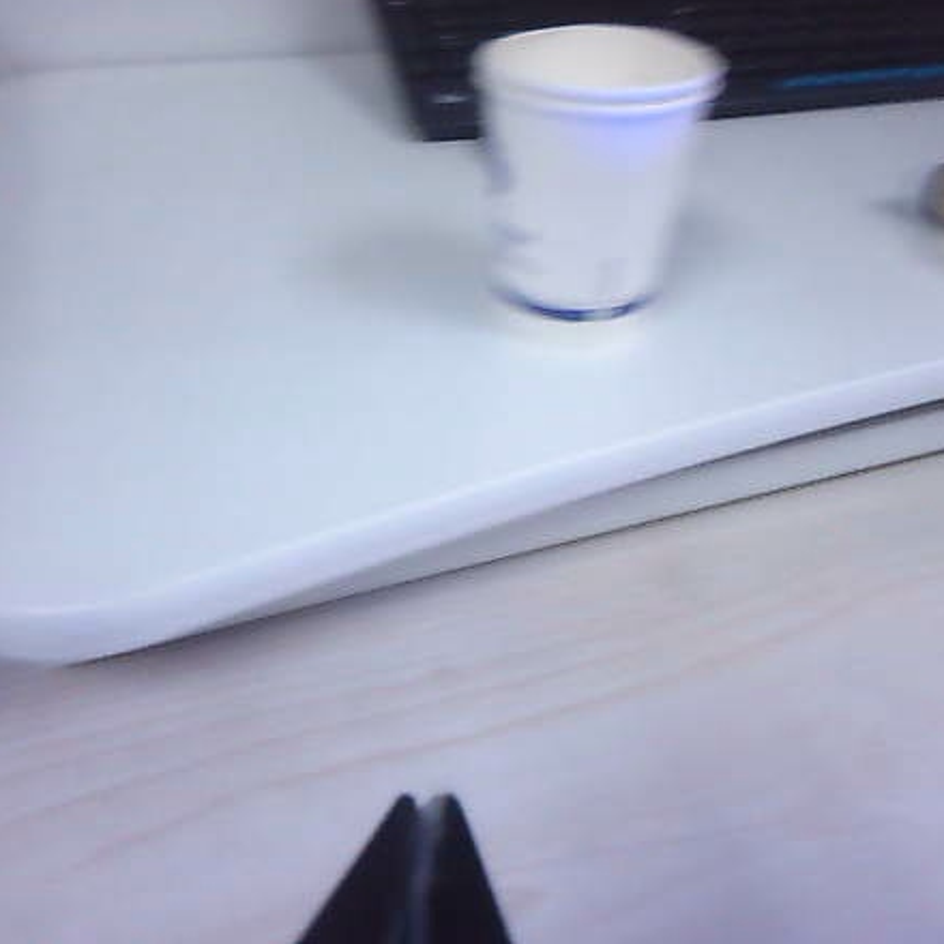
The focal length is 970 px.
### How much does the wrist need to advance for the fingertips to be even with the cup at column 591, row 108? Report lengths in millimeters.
226 millimeters forward.

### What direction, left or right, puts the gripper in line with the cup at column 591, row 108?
Right for the cup at column 591, row 108.

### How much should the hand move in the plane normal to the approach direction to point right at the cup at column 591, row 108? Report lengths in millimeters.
It's 26 millimeters right and 25 millimeters up in the gripper's frame.

